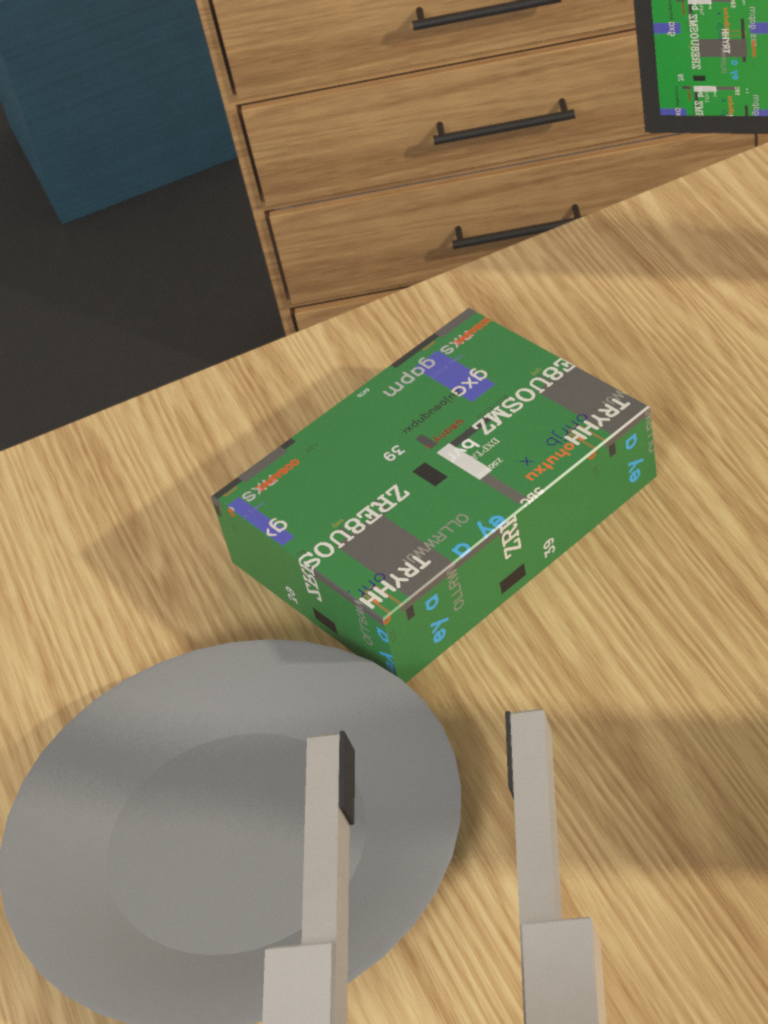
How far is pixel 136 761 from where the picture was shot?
887 mm

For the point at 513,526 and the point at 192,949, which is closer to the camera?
the point at 192,949

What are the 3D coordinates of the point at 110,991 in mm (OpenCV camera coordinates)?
(-113, 198, 792)

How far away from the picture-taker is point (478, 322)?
1.002 meters

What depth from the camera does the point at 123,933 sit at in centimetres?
82.3

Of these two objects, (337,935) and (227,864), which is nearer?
(337,935)

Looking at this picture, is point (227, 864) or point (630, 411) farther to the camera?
point (630, 411)

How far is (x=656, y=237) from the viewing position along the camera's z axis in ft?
3.631

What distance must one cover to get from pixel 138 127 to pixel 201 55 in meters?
0.139

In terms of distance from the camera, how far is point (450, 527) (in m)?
0.900

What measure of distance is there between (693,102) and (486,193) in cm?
129.7

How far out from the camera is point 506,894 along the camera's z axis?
0.811m

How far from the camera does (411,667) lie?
899mm

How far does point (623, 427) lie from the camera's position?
929 millimetres

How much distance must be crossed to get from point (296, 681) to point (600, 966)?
349mm

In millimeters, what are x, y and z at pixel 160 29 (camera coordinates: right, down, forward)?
(-315, -680, 2706)

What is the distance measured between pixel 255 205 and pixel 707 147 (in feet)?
1.749
